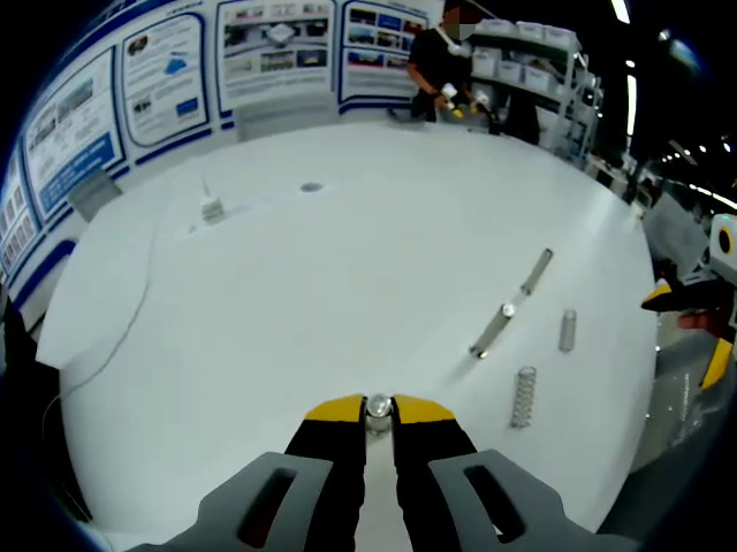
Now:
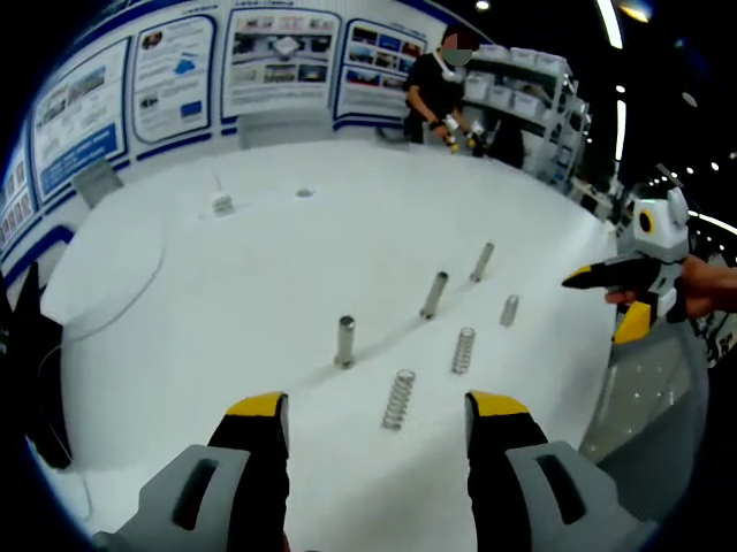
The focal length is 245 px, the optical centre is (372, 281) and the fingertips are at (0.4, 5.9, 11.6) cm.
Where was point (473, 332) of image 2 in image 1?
[534, 371]
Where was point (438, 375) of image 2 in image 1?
[494, 433]
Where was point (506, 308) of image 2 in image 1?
[563, 327]
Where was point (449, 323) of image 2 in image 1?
[501, 357]
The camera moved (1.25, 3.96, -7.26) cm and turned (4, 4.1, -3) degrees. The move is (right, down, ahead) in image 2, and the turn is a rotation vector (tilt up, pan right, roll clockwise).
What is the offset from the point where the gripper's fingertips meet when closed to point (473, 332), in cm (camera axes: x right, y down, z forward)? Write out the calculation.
In image 1: (534, 371)
Lens distortion: too large to triangulate
Depth: about 23.9 cm
Right of the camera: about 10.7 cm
Down from the camera: about 5.4 cm
From the fingertips = (right, down, depth) - fingertips = (10.7, 5.4, 23.9) - (0.4, 5.9, 11.6) = (10.3, -0.5, 12.3) cm
Would closing now pinch that exact spot? no
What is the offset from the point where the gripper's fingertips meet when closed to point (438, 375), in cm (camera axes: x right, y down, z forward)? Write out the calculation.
In image 1: (494, 433)
Lens distortion: too large to triangulate
Depth: about 21.0 cm
Right of the camera: about 6.1 cm
Down from the camera: about 8.7 cm
From the fingertips = (right, down, depth) - fingertips = (6.1, 8.7, 21.0) - (0.4, 5.9, 11.6) = (5.7, 2.8, 9.4) cm
Would closing now pinch that exact spot? no
